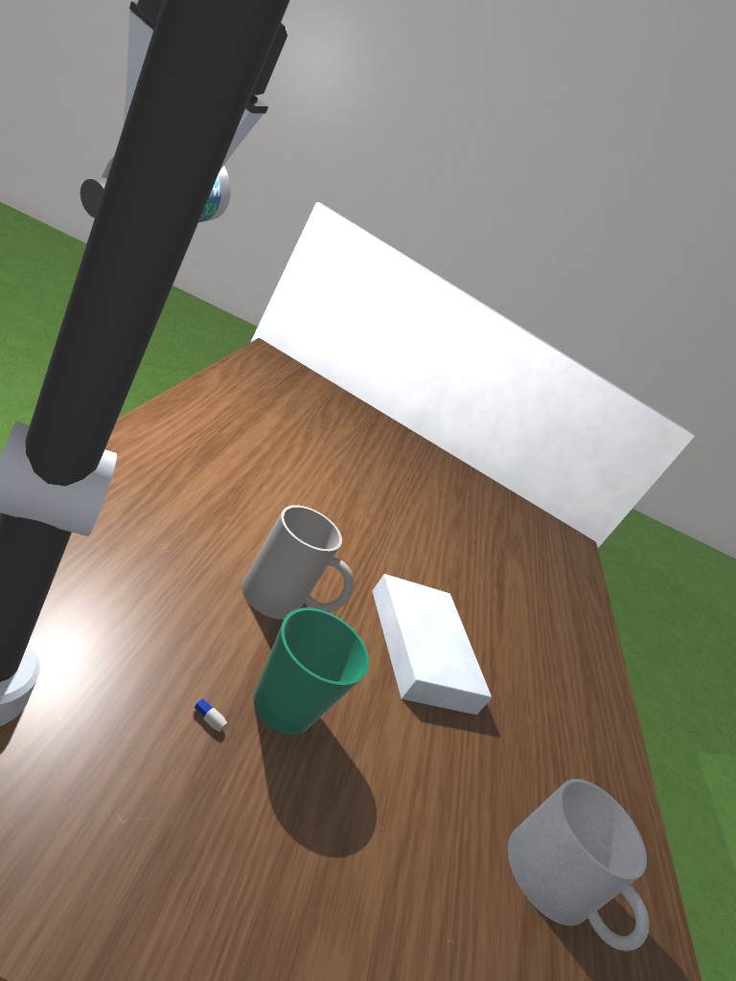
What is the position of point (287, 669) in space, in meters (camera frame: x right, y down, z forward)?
(-0.066, 0.145, 0.552)

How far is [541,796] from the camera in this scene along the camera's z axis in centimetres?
69.0

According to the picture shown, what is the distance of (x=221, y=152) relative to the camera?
0.276 m

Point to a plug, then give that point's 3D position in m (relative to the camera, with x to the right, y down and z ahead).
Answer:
(211, 716), at (-0.128, 0.184, 0.554)

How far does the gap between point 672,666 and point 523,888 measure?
2376mm

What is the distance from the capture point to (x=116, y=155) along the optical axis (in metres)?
0.277

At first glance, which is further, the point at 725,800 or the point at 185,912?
the point at 725,800

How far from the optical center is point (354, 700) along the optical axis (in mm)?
665

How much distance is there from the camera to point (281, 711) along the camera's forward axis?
57.3 centimetres

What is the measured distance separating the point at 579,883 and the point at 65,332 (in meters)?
0.556

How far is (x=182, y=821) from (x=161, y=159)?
1.403ft

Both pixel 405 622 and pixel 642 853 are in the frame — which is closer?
pixel 642 853

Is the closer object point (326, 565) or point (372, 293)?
point (326, 565)

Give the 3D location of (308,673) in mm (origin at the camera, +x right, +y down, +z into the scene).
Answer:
(-48, 145, 540)

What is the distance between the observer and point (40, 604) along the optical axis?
43.9cm

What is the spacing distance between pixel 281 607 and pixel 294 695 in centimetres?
14.9

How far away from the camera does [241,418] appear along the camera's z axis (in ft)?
3.352

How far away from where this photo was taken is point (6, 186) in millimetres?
2993
